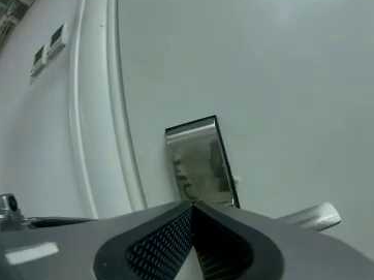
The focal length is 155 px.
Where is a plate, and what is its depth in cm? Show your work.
Pixel: (198, 157)
Edges: (174, 174), (227, 160)
Span in the image = √((227 − 174)² + (174 − 160)²) = 55 px
Physical span ≈ 6.8 cm
Depth = focal length × physical span ÷ span in the image = 155 × 6.8 ÷ 55 = 19.2 cm
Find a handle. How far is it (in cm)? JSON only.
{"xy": [313, 214], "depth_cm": 10.6}
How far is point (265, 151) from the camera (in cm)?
17.3
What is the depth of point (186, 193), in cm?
18.4
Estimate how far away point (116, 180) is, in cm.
21.8
